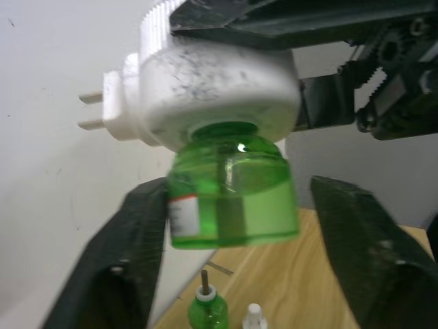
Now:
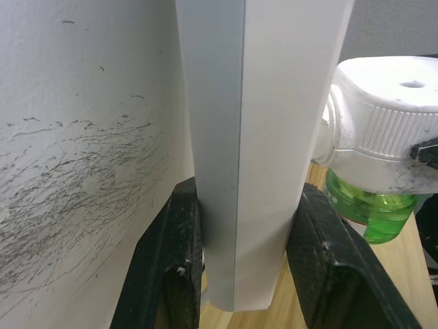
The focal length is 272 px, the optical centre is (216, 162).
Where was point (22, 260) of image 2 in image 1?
out of view
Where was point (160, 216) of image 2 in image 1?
on the gripper
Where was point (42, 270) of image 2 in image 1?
out of view
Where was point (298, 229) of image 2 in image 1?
on the gripper
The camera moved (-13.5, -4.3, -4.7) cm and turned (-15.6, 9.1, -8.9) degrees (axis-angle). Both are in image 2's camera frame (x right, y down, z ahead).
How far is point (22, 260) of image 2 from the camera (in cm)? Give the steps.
Match in image 1: out of view, so can't triangulate
Depth ≈ 7.4 cm
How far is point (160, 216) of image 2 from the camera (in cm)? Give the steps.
Match in image 1: it moves with the camera, so can't triangulate
Depth ≈ 7.1 cm
